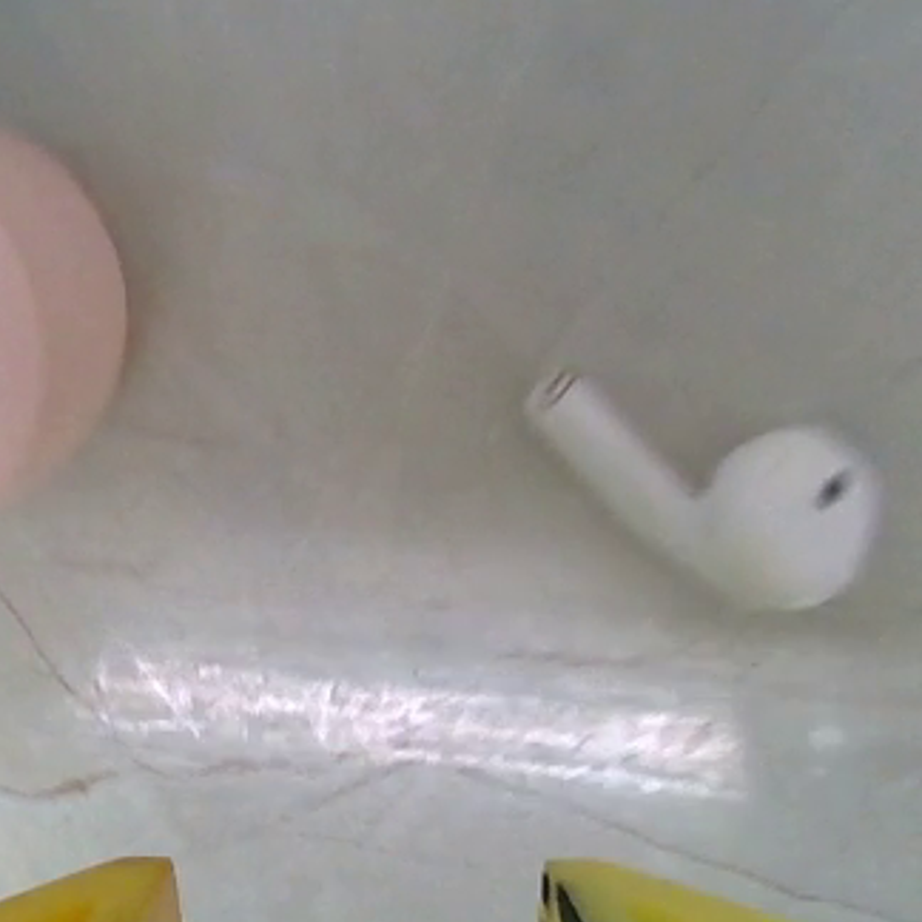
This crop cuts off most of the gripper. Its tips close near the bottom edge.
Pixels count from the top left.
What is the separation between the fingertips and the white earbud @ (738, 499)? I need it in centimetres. 5.4
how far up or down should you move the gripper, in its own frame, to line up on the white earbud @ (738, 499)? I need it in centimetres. up: 2.4
